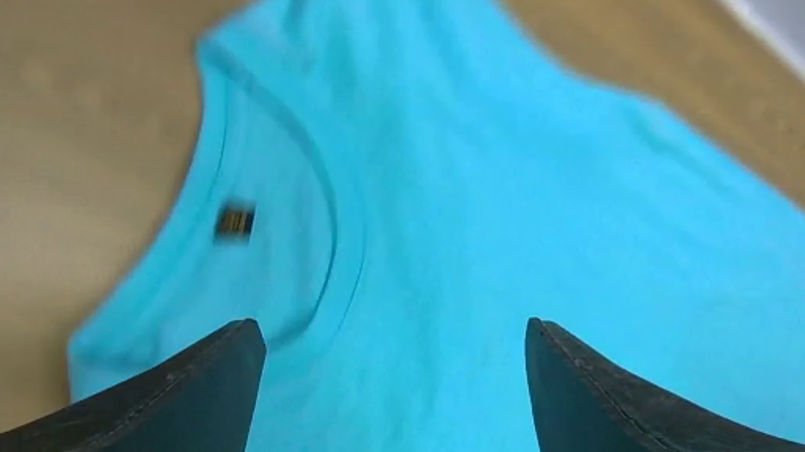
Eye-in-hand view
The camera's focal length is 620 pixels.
- If this photo were printed on thin paper, held up to a light and viewed from the back, on which side would the small dark label @ 236,217 be: left or right?
- right
- Which half of the photo should I crop off to remove the small dark label @ 236,217, left or right?
- left
